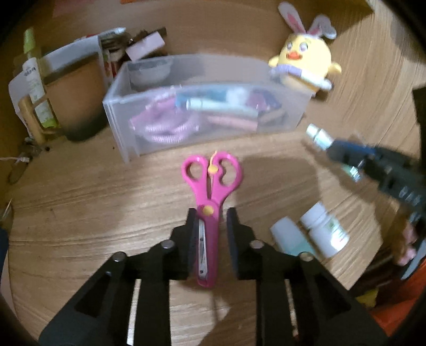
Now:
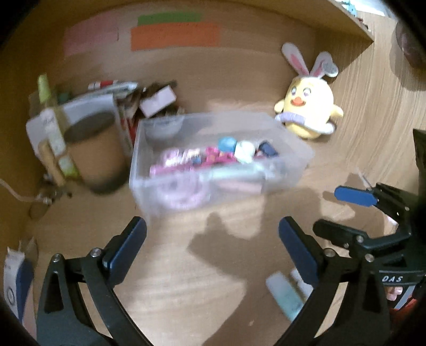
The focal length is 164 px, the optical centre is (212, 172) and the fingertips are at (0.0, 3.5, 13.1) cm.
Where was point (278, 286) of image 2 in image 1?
[288, 235]
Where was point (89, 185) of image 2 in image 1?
[67, 131]
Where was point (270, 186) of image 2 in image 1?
[266, 125]
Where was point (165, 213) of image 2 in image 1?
[146, 149]
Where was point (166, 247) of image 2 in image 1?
[145, 188]
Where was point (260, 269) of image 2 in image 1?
[262, 214]
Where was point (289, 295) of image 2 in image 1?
[301, 247]
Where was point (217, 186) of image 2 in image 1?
[207, 119]
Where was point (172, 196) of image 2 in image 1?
[154, 125]
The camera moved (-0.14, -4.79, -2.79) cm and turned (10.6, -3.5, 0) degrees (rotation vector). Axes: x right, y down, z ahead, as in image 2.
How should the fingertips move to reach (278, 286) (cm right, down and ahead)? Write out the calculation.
Same point in image 1: (288, 235)
Lens distortion: too large to triangulate
Depth by eye: about 13.4 cm
Right of the camera: about 7.0 cm
Down from the camera: about 12.3 cm
From the fingertips = (right, down, depth) - fingertips = (7.0, 12.3, 13.4) - (0.0, 3.5, 13.1) = (7.0, 8.8, 0.3) cm
Would closing now pinch that exact spot? no
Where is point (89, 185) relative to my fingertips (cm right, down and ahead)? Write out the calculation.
Same point in image 1: (67, 131)
Lens distortion: too large to triangulate
Depth by eye: about 21.1 cm
Right of the camera: about -20.0 cm
Down from the camera: about 2.1 cm
From the fingertips = (right, down, depth) - fingertips = (-20.0, 2.1, 21.1) - (0.0, 3.5, 13.1) = (-20.0, -1.4, 8.0) cm
Would closing now pinch that exact spot? no
